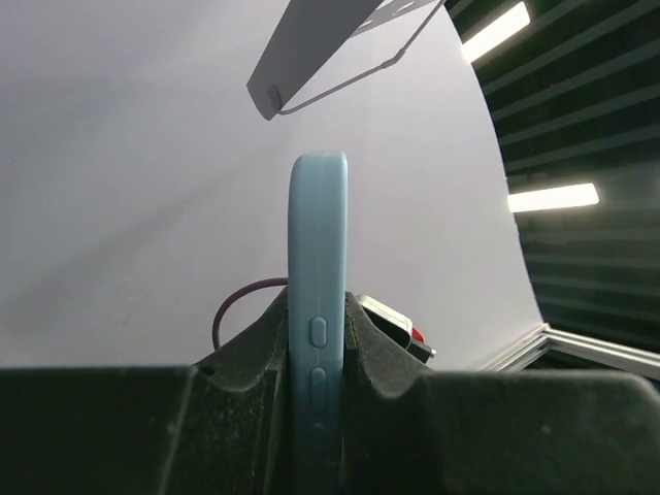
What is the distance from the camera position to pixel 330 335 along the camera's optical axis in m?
0.089

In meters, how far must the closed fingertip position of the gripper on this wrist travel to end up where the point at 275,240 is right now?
0.564

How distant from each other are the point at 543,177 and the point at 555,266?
0.599 metres

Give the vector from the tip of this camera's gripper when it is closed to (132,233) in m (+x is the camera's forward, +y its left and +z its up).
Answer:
(0.499, 0.305, 0.046)

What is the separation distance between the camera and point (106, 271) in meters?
0.641

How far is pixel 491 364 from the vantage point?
0.863m

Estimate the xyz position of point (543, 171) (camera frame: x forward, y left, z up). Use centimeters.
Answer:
(222.6, -123.1, 44.0)

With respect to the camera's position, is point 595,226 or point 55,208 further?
point 595,226

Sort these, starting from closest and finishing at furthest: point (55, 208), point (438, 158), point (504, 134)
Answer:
point (55, 208), point (438, 158), point (504, 134)

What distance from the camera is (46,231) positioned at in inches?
24.39

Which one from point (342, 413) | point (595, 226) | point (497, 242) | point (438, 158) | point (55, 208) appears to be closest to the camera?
point (342, 413)

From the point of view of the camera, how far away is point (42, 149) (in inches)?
24.34

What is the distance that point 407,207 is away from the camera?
0.760 metres

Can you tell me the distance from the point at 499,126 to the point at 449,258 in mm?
1878

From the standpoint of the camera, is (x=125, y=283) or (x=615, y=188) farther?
(x=615, y=188)

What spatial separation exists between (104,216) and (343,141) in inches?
16.39

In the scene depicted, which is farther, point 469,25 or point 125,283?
point 469,25

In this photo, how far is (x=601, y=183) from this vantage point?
77.36 inches

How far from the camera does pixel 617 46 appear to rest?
161.2cm

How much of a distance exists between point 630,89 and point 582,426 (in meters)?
2.159

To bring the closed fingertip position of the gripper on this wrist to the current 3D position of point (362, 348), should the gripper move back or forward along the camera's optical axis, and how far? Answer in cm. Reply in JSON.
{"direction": "back", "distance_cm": 5.8}

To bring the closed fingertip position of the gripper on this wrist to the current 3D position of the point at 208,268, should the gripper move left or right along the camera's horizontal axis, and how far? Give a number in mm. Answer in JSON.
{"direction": "left", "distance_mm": 190}

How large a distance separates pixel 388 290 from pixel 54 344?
57.1cm

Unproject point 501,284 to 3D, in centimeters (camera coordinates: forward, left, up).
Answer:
(85.3, -38.0, -7.1)

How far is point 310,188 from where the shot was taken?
8.8 centimetres

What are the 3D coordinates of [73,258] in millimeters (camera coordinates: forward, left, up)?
(629, 391, -12)

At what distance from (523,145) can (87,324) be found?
2325 millimetres
